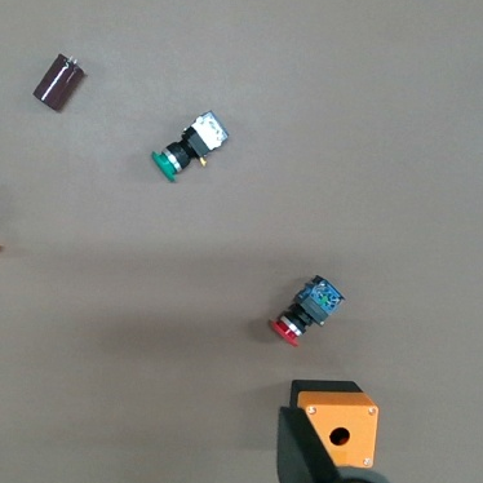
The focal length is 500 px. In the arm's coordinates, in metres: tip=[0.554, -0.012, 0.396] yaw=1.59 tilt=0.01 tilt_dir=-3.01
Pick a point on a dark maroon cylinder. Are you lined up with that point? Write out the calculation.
Dark maroon cylinder: pixel (63, 75)
Going straight down, the gripper lands at: (155, 250)
Error right in the image ≈ -0.091 m
Error up in the image ≈ 0.185 m
Image right, in the arm's axes = (cos(yaw), sin(yaw)) = (cos(1.59), sin(1.59)) = (-0.019, 1.000)
Image up, in the arm's axes = (-sin(yaw), cos(yaw)) = (-1.000, -0.019)
Move = error right · image right + error up · image up = -0.091 · (-0.019, 1.000) + 0.185 · (-1.000, -0.019) = (-0.183, -0.095) m
Target = tip + move = (0.554, -0.012) + (-0.183, -0.095) = (0.371, -0.107) m
Distance to move = √((-0.183)² + (-0.095)²) = 0.206 m
Lined up (within 0.02 m)? 0.206 ≥ 0.02, so no
